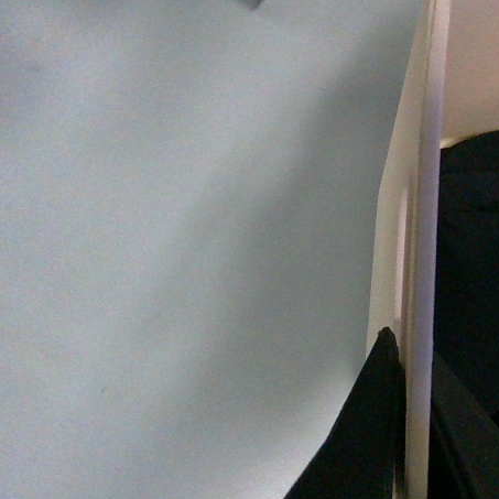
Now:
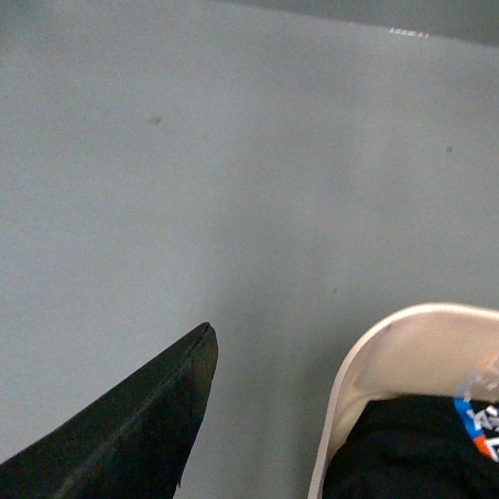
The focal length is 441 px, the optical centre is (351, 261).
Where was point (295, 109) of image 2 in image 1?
out of view
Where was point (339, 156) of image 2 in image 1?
out of view
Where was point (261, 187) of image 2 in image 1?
out of view
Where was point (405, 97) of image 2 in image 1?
out of view
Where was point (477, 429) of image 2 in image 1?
out of view
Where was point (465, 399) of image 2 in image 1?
out of view
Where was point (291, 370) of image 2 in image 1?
[326, 124]
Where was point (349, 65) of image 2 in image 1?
out of view
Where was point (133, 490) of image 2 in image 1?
on the gripper
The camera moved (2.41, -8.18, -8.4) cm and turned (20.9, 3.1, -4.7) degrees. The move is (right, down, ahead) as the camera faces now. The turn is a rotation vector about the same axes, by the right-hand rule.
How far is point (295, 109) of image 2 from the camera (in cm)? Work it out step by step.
Same point in image 1: out of view, so can't triangulate
Depth ≈ 54.0 cm
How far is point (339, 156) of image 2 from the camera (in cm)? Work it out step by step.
Same point in image 1: out of view, so can't triangulate
Depth ≈ 51.6 cm
